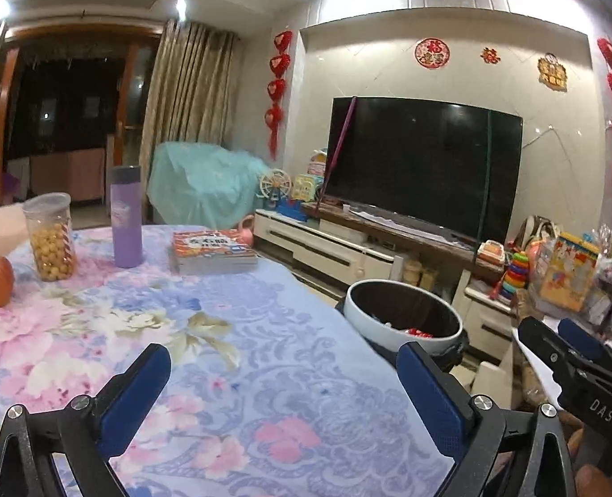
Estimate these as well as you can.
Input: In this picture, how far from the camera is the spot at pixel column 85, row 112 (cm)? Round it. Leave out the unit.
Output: 226
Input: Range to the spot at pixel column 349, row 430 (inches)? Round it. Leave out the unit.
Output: 8
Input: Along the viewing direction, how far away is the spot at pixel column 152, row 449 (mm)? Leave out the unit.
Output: 151
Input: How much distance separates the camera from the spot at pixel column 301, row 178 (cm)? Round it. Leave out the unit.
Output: 201
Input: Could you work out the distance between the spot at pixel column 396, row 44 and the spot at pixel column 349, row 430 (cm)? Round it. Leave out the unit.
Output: 213
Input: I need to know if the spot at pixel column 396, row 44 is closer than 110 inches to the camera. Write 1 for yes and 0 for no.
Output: 1
